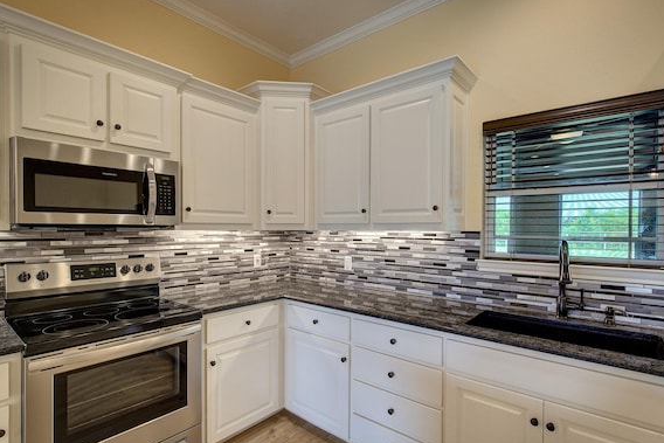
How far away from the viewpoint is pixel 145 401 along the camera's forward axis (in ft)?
5.71

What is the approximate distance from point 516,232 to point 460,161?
532mm

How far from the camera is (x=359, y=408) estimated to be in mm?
2024

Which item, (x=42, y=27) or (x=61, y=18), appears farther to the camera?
(x=61, y=18)

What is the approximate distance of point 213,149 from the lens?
232 centimetres

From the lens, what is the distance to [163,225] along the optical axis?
2014 millimetres

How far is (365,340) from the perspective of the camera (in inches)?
78.5

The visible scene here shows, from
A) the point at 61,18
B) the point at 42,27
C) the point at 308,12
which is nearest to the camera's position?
the point at 42,27

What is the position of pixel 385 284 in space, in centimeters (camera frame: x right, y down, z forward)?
(39, 46, 254)

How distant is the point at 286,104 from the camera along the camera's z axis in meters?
2.59

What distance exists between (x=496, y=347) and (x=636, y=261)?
0.87 meters

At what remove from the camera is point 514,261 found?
79.7 inches

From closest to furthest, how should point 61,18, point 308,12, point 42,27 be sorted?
point 42,27, point 61,18, point 308,12

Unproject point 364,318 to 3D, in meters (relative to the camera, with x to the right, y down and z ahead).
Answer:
(0.18, 0.56, 2.00)

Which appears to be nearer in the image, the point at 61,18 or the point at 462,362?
the point at 462,362

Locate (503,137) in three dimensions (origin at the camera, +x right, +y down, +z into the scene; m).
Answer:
(1.03, -0.50, 2.12)

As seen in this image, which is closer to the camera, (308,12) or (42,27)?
(42,27)

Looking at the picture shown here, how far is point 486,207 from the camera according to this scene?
2172 mm

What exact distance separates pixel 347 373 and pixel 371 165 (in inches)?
50.9

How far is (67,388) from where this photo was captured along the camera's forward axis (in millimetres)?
1490

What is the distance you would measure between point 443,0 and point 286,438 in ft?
9.88

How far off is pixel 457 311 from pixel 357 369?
0.67 m

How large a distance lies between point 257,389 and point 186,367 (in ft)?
1.92
